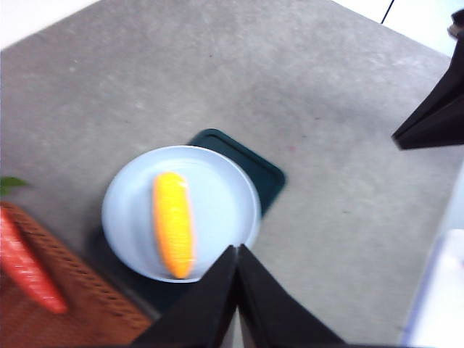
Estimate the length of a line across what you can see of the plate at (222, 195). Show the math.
Actual size ≈ 20.3 cm
Edges: (114, 251), (243, 171)
Size in pixels = √((243 - 114)² + (251 - 171)²) = 152 px
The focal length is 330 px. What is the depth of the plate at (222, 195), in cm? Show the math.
Distance from the camera = focal length × actual size / size in pixels = 330 × 20.3 / 152 = 44.1 cm
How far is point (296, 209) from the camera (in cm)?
49.5
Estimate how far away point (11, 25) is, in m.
0.610
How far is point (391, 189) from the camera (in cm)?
53.4
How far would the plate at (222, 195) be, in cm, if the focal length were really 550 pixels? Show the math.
Distance from the camera = focal length × actual size / size in pixels = 550 × 20.3 / 152 = 73.5 cm
